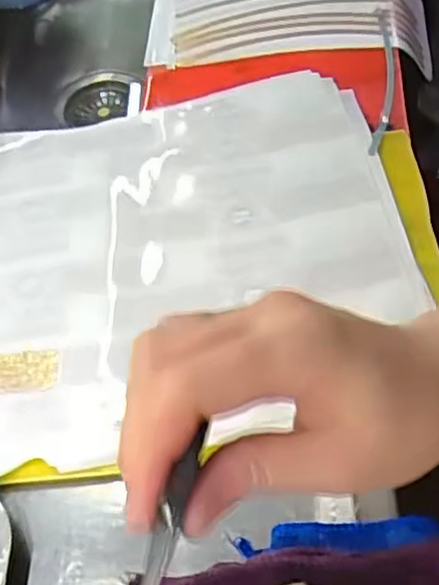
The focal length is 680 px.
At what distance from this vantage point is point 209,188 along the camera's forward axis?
49.7 centimetres

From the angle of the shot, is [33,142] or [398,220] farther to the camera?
[33,142]

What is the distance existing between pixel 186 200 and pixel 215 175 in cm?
3.2

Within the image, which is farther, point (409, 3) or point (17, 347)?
point (409, 3)

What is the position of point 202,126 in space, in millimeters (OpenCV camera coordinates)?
(-13, -131, 530)

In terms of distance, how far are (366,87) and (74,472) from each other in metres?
0.369

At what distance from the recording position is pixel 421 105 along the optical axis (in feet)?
4.522

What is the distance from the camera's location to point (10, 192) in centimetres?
52.1

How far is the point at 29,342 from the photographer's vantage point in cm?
44.8

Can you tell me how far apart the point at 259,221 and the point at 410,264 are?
108 millimetres

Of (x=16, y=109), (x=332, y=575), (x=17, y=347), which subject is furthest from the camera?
(x=16, y=109)

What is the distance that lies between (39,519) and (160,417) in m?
0.226

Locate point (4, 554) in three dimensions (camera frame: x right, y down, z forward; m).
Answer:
(-0.113, 0.138, 0.371)

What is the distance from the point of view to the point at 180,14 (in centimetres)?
63.2

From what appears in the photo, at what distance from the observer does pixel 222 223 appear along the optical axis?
0.477 metres

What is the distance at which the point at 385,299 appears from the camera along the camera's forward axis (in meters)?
0.427

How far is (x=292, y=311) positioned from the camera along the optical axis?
22.3cm

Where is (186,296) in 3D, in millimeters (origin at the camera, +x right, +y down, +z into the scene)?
(-21, 2, 447)

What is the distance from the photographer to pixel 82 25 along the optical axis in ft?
2.671

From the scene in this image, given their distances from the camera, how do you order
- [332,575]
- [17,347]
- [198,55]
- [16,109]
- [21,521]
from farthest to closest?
[16,109], [198,55], [17,347], [21,521], [332,575]

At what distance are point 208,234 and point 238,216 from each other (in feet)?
0.083

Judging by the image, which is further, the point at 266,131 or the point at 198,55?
the point at 198,55

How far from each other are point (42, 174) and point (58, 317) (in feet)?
0.439
